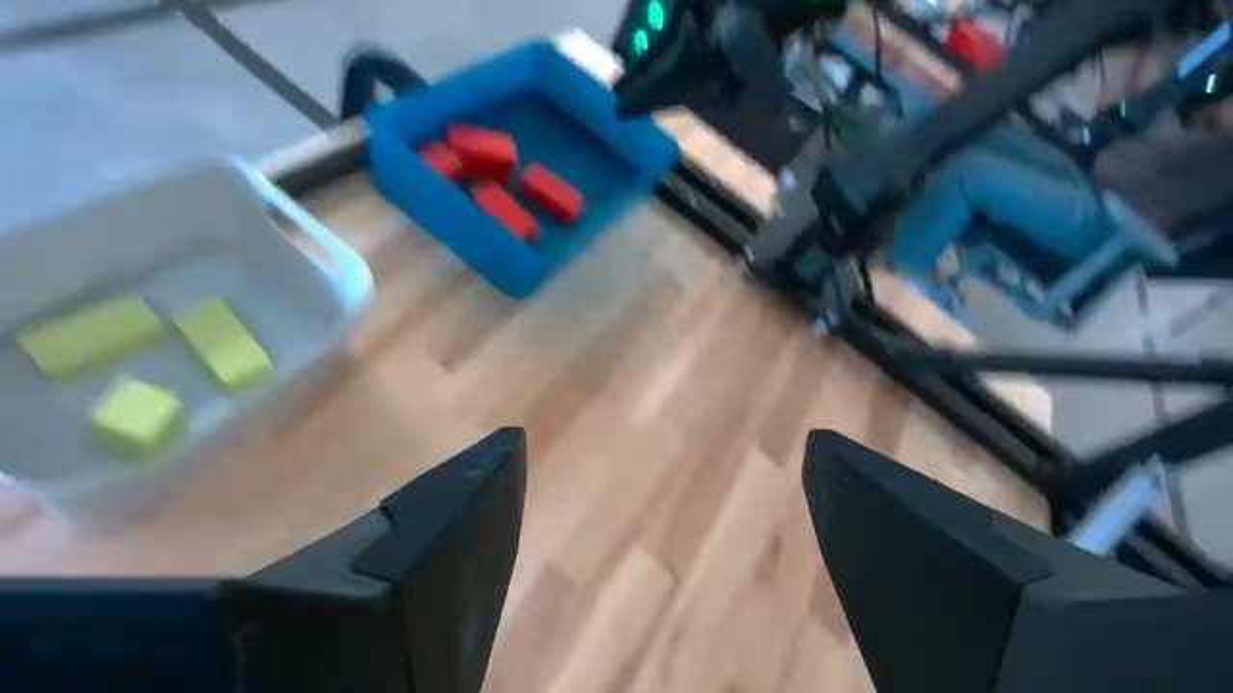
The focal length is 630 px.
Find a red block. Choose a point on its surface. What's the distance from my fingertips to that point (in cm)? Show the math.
Where the fingertips would meet: at (678, 461), depth ≈ 11.0 cm
Red block: at (553, 195), depth ≈ 57.7 cm
Ahead = object depth − fingertip depth = 57.7 − 11.0 = 46.7 cm
Right of the fingertips ≈ -7.2 cm
Down from the fingertips ≈ -16.4 cm
Distance = √(ahead² + right² + down²) = √(46.7² + (-7.2)² + (-16.4)²) = 50.0 cm
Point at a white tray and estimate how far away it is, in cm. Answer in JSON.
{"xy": [182, 243], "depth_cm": 40.4}
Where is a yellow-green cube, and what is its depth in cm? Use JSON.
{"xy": [139, 410], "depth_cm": 32.9}
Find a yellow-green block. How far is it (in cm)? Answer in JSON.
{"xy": [224, 345], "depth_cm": 38.2}
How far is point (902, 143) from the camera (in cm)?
56.3
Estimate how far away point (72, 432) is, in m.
0.336
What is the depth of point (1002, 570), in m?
0.061
